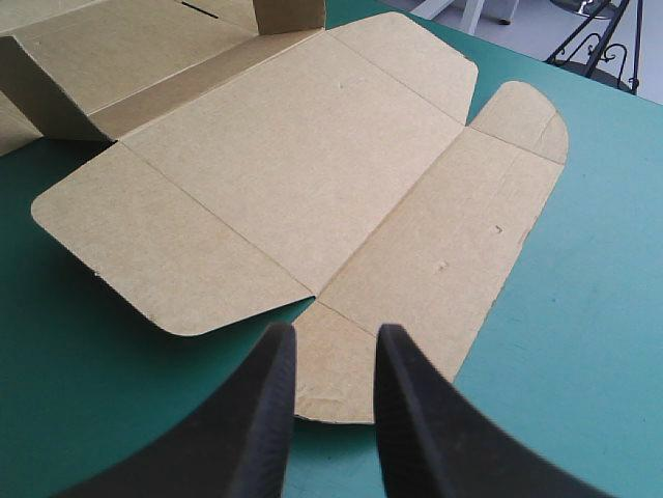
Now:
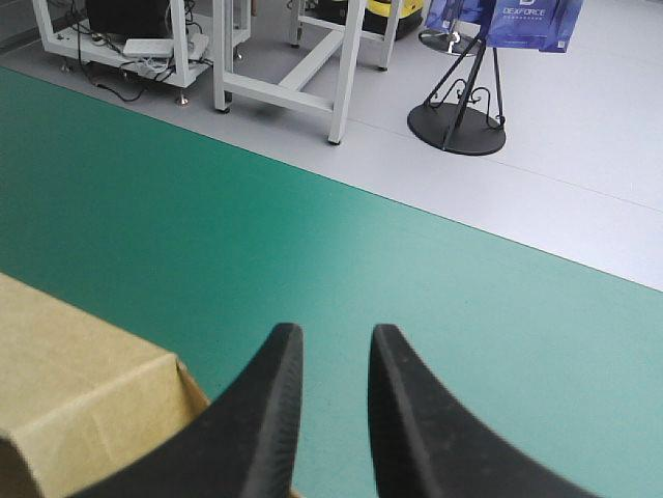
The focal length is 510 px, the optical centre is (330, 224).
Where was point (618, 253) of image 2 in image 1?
out of view
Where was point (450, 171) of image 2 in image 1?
hidden
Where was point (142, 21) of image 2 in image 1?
out of view
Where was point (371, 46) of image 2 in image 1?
[495, 1]
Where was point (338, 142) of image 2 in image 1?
hidden
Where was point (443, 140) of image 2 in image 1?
hidden
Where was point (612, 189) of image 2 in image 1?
out of view
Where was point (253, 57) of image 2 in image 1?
out of view
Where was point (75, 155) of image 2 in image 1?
out of view
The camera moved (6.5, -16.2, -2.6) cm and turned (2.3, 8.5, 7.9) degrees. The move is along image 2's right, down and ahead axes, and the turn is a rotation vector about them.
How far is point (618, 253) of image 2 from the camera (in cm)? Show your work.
Match in image 1: out of view, so can't triangulate
Estimated depth ≈ 171.8 cm
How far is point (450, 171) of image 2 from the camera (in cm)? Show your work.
Match in image 1: hidden, so can't triangulate
Estimated depth ≈ 198.4 cm
